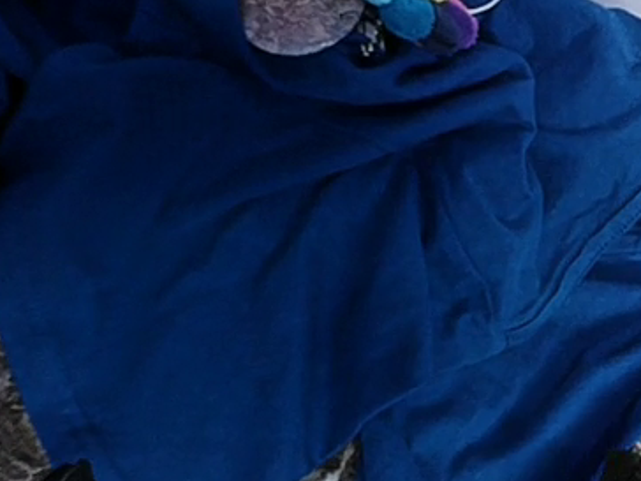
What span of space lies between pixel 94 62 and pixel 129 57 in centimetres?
1.3

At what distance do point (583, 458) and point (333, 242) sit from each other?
0.133 meters

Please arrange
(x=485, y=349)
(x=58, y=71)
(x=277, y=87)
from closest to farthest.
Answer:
(x=58, y=71) < (x=277, y=87) < (x=485, y=349)

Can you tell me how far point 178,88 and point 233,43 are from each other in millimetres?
22

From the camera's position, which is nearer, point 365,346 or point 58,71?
point 58,71

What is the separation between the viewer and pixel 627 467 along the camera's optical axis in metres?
0.084

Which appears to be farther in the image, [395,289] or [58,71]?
[395,289]

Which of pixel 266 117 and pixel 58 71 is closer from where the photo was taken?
pixel 58 71

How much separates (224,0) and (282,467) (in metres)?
0.154

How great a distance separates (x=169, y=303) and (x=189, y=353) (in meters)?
0.017

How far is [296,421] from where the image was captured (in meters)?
0.197

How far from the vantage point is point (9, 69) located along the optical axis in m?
0.165

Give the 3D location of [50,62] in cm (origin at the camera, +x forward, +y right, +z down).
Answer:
(16.4, -8.2, -5.2)

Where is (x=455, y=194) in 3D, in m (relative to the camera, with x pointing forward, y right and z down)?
(0.204, 0.046, -0.015)

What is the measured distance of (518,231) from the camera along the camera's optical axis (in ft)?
0.674

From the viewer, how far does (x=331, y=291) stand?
7.97 inches

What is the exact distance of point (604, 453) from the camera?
214 mm

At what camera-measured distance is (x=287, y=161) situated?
0.196 meters

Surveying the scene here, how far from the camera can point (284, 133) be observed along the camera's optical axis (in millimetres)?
197

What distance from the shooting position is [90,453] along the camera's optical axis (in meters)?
0.184

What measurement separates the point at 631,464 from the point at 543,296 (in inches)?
5.41

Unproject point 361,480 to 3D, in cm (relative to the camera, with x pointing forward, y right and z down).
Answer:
(19.4, 1.4, 8.1)

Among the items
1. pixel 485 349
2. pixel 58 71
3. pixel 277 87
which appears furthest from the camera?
pixel 485 349
